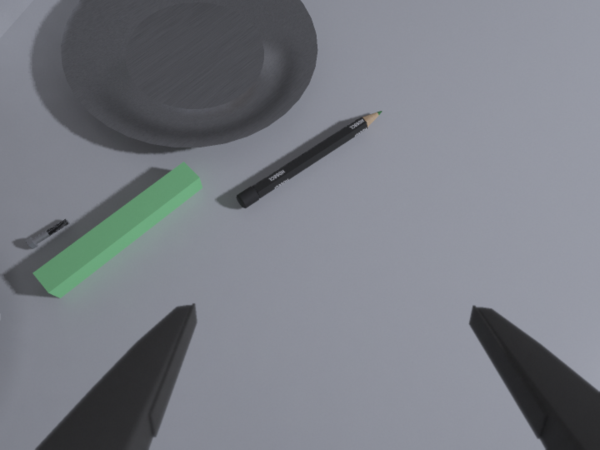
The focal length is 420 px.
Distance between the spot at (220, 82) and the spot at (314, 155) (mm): 87
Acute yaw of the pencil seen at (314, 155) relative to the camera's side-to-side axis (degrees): 38
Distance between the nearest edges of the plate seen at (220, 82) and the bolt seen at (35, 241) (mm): 60
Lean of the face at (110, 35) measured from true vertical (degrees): 65
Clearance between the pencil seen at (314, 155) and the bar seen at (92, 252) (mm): 23
